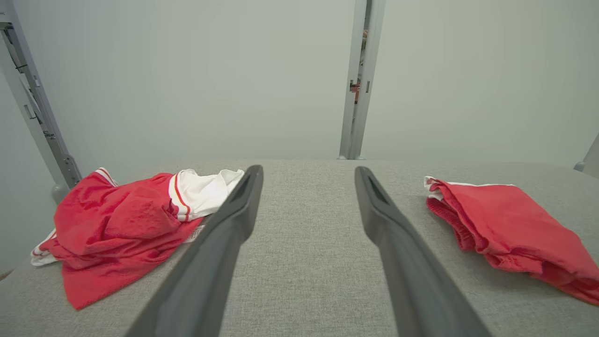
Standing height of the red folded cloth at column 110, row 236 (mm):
70
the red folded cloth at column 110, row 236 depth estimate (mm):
222
